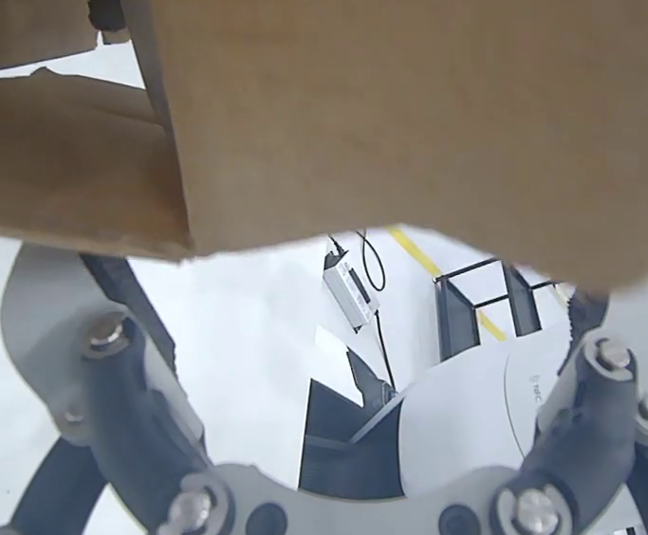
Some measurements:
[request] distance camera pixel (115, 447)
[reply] 2.7 inches
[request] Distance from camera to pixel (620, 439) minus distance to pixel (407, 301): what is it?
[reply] -80.4 inches
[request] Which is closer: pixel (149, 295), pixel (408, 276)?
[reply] Pixel (149, 295)
